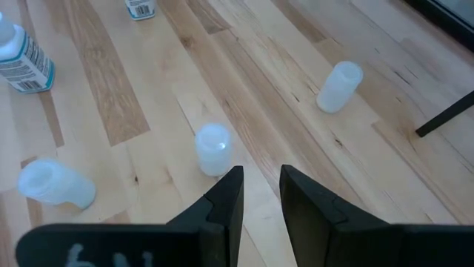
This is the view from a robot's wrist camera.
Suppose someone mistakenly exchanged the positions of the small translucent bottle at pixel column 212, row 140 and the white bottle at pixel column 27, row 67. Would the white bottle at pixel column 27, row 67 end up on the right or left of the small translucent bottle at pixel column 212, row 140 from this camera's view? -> right
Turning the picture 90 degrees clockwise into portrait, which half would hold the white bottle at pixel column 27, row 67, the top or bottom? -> top
